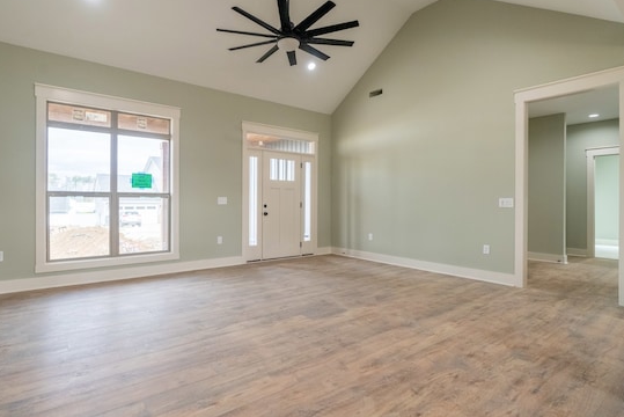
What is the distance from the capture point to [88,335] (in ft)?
8.85

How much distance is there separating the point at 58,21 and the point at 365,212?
554cm

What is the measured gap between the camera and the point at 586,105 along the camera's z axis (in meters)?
6.32

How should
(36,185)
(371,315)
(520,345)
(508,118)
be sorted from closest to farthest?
1. (520,345)
2. (371,315)
3. (36,185)
4. (508,118)

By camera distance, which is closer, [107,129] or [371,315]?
[371,315]

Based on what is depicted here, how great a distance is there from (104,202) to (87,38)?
2.17 m

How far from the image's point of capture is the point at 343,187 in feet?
23.4

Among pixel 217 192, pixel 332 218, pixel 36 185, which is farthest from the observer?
pixel 332 218

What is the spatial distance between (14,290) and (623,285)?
278 inches

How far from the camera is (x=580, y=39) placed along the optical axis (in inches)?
163

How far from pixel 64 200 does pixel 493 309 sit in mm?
5419

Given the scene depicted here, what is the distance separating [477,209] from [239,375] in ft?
14.0

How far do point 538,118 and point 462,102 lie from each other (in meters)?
3.05

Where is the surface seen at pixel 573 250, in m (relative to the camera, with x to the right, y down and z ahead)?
(5.65, 0.91, 7.66)

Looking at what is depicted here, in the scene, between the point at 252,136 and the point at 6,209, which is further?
the point at 252,136

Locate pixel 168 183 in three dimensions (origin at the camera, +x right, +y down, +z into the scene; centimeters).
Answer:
(-231, -40, 515)

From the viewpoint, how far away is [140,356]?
7.78 feet

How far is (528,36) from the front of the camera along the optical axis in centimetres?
452

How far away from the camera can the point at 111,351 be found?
2.42 meters

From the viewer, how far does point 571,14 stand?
416cm

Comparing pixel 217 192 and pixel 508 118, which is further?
pixel 217 192

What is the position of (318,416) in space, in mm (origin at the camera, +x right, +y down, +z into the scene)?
(30, 1092, 1774)

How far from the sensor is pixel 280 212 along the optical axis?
259 inches
